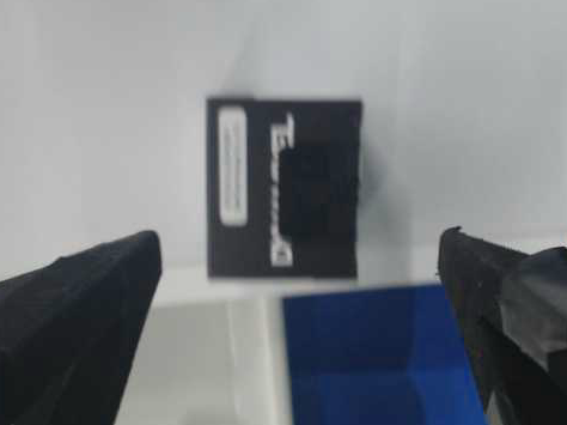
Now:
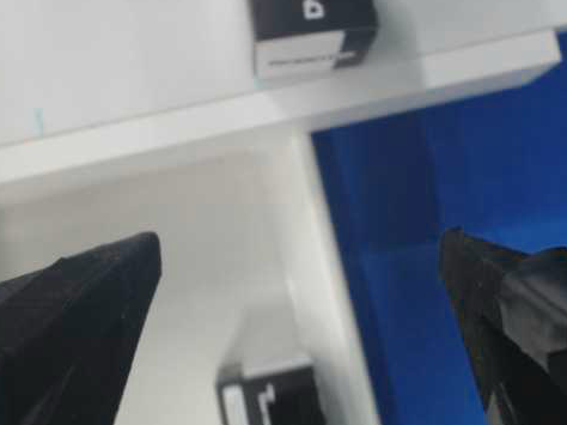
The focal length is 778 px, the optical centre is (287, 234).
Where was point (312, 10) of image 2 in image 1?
[280, 254]
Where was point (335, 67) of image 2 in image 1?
hidden
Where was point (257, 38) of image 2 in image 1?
[211, 274]
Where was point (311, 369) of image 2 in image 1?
out of view
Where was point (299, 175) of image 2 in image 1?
[261, 311]
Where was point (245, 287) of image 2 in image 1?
[191, 392]
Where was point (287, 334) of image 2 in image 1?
out of view
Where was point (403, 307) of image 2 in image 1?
out of view
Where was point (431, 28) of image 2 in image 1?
[429, 216]
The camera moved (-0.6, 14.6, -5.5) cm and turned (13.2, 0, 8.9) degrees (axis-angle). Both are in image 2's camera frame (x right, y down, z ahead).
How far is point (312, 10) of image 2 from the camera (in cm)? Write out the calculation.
Same point in image 1: (280, 254)
Lens distortion: small
Corrected for the turn = (280, 254) rotated by (-13.2, 0, -8.9) degrees = (297, 438)
Parallax in y = 438 - 10 = 428 px
Pixels from centre = 438 - 234 = 204 px
Depth = (focal length · move down - pixels from centre · move ahead) / parallax = (778 · 14.6 - 204 · (-5.5)) / 428 = (11358.8 - (-1122)) / 428 = 12480.8 / 428 = 29.2 cm
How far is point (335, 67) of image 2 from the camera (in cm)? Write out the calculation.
Same point in image 1: hidden, so can't triangulate
Depth by eye ≈ 33.8 cm
